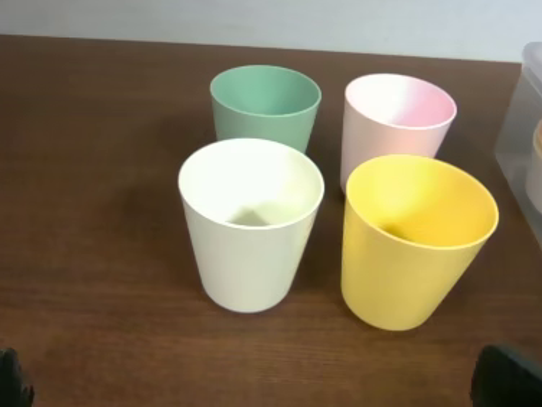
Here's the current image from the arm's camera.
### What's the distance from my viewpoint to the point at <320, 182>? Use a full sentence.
From where the picture was taken, the point at <320, 182> is about 0.256 m away.

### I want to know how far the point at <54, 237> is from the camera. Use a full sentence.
The photo places the point at <54, 237> at a depth of 0.327 m.

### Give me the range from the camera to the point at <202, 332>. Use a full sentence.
The point at <202, 332> is at a depth of 0.275 m.

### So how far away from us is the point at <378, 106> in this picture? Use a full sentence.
The depth of the point at <378, 106> is 0.364 m.

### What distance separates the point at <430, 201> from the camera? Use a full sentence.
The point at <430, 201> is at a depth of 0.284 m.

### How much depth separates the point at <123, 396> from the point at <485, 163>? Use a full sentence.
Along the optical axis, the point at <485, 163> is offset behind the point at <123, 396> by 0.184 m.

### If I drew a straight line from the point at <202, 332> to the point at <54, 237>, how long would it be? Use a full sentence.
The point at <202, 332> and the point at <54, 237> are 0.135 m apart.

